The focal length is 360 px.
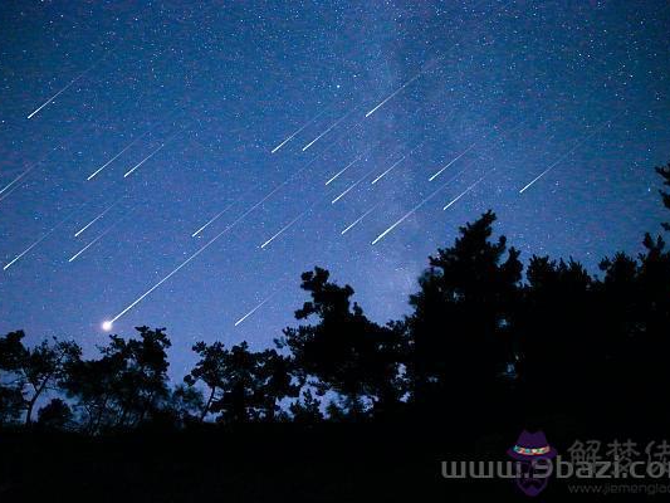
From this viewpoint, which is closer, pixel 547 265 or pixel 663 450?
pixel 663 450

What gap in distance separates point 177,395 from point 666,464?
4241 cm

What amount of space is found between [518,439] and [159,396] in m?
39.0

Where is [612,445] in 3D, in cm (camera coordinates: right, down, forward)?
(603, 422, 764)

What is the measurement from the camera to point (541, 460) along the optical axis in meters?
8.05

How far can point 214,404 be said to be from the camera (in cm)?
3173

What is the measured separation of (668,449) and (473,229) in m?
18.0

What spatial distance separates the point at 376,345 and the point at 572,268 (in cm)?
1316

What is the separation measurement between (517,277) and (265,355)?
23098 millimetres

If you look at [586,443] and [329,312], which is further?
[329,312]

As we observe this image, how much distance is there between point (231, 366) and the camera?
3543 cm

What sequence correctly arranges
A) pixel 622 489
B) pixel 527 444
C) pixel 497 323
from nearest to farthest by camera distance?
pixel 622 489
pixel 527 444
pixel 497 323

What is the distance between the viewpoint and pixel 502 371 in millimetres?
20953

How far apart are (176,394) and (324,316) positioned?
82.8 ft

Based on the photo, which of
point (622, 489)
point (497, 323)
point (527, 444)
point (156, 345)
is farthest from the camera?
point (156, 345)

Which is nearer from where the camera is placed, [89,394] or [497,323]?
[497,323]

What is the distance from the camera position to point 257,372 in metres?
34.4

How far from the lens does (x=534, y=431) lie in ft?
28.9

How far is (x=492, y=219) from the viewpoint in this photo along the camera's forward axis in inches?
962

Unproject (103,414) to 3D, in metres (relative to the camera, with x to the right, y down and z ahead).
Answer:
(-25.14, 17.78, 39.09)

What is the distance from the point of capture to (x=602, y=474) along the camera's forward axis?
23.9ft

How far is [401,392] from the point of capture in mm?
23850

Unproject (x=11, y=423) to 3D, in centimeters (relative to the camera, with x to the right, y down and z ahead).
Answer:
(-3093, 1650, 3455)
